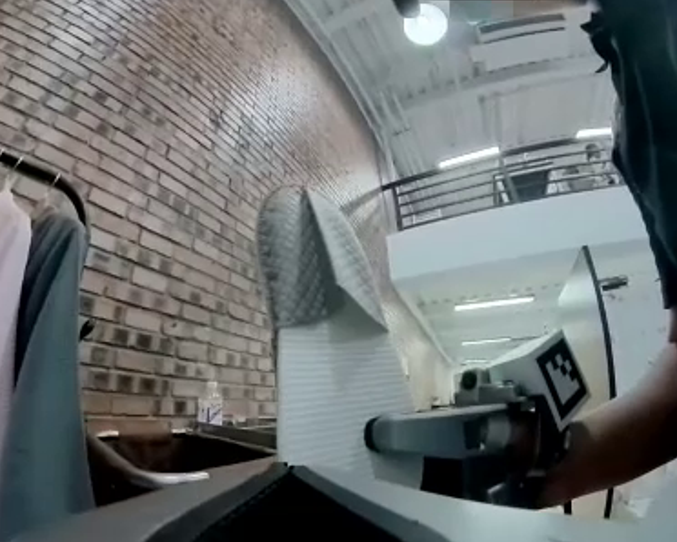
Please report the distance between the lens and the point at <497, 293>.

397.1 centimetres

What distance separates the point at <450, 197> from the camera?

375.7 centimetres

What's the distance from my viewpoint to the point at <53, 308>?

17.4 centimetres

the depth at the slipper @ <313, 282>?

20.9 centimetres

